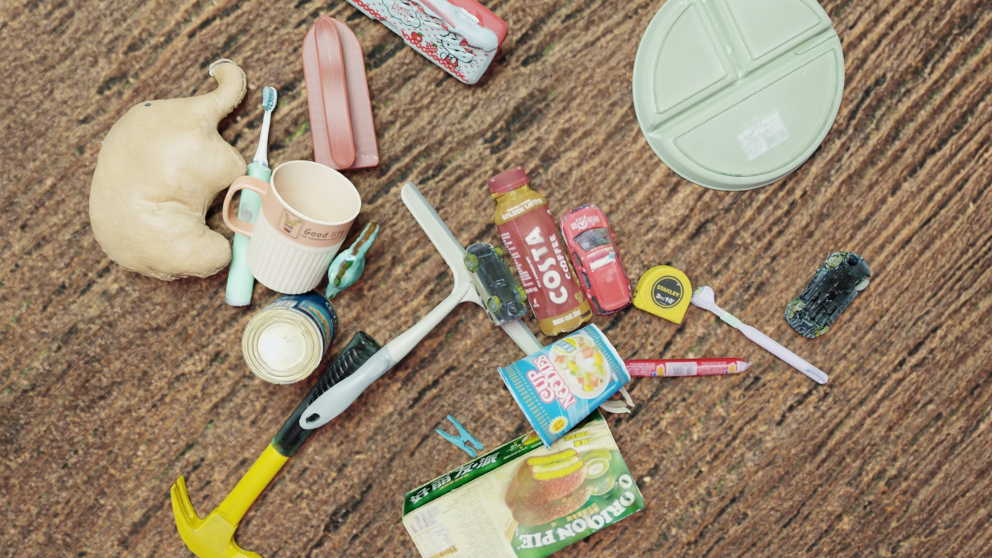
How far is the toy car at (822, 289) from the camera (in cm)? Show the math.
Edge pixels: (861, 256), (797, 332)
Actual span parallel to the image plane ≈ 10.9 cm
Span in the image = √((861 - 797)² + (332 - 256)²) = 99 px
Focal length ≈ 710 px
Depth = focal length × actual span / span in the image = 710 × 10.9 / 99 = 78.2 cm
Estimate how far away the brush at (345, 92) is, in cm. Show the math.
Edge pixels: (329, 16), (348, 169)
Actual span parallel to the image plane ≈ 15.0 cm
Span in the image = √((348 - 329)² + (169 - 16)²) = 154 px
Depth = focal length × actual span / span in the image = 710 × 15.0 / 154 = 69.2 cm
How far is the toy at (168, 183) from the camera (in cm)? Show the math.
Edge pixels: (217, 60), (178, 278)
Actual span parallel to the image plane ≈ 21.5 cm
Span in the image = √((217 - 178)² + (278 - 60)²) = 221 px
Depth = focal length × actual span / span in the image = 710 × 21.5 / 221 = 69.1 cm
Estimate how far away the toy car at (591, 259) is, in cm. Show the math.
Edge pixels: (578, 207), (615, 313)
Actual span parallel to the image plane ≈ 11.9 cm
Span in the image = √((615 - 578)² + (313 - 207)²) = 112 px
Depth = focal length × actual span / span in the image = 710 × 11.9 / 112 = 75.4 cm
